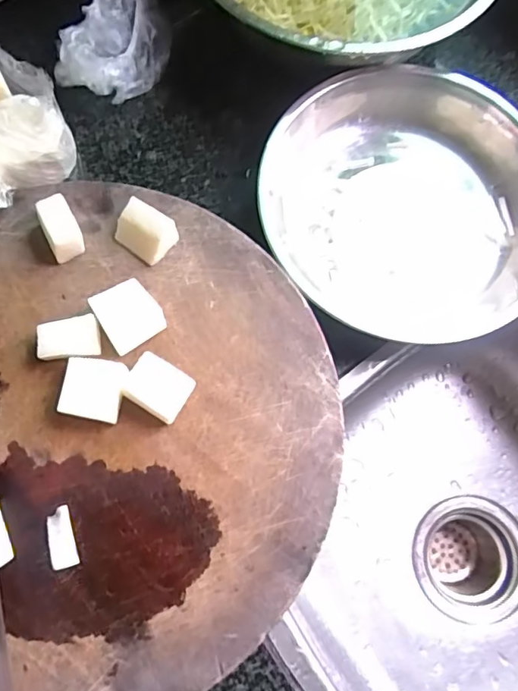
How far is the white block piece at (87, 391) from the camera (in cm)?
29.5
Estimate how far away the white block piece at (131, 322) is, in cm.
31.1
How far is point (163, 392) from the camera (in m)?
0.29
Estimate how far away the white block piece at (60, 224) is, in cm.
31.8
